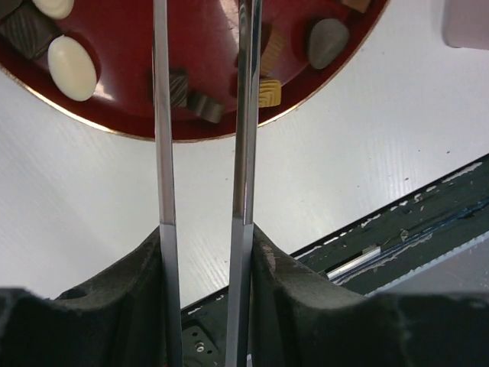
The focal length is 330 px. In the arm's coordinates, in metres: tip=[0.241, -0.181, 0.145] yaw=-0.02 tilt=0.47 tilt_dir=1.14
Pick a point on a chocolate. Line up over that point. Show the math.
Chocolate: at (27, 28)
Going straight down, the gripper lands at: (178, 147)
Gap right in the picture ≈ -0.088 m
Gap up in the picture ≈ 0.080 m
Picture right, in the arm's axes = (cos(yaw), sin(yaw)) = (cos(-0.02), sin(-0.02)) = (1.000, -0.020)
Picture up, in the arm's axes = (-sin(yaw), cos(yaw)) = (0.020, 1.000)
Move = gap right * picture right + gap up * picture up = -0.088 * (1.000, -0.020) + 0.080 * (0.020, 1.000) = (-0.086, 0.082) m
Target = tip + move = (0.241, -0.181) + (-0.086, 0.082) = (0.155, -0.099) m
Length of the move = sqrt((-0.086)^2 + 0.082^2) = 0.119 m
Lined up to begin with (within 0.02 m)? 0.119 >= 0.02, so no
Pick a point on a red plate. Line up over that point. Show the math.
Red plate: at (108, 24)
Going straight down, the gripper lands at: (178, 147)
Gap right in the picture ≈ -0.041 m
Gap up in the picture ≈ 0.082 m
Picture right, in the arm's axes = (cos(yaw), sin(yaw)) = (cos(-0.02), sin(-0.02)) = (1.000, -0.020)
Picture up, in the arm's axes = (-sin(yaw), cos(yaw)) = (0.020, 1.000)
Move = gap right * picture right + gap up * picture up = -0.041 * (1.000, -0.020) + 0.082 * (0.020, 1.000) = (-0.039, 0.083) m
Target = tip + move = (0.241, -0.181) + (-0.039, 0.083) = (0.202, -0.098) m
Length of the move = sqrt((-0.039)^2 + 0.083^2) = 0.092 m
Lined up to begin with (within 0.02 m)? 0.092 >= 0.02, so no
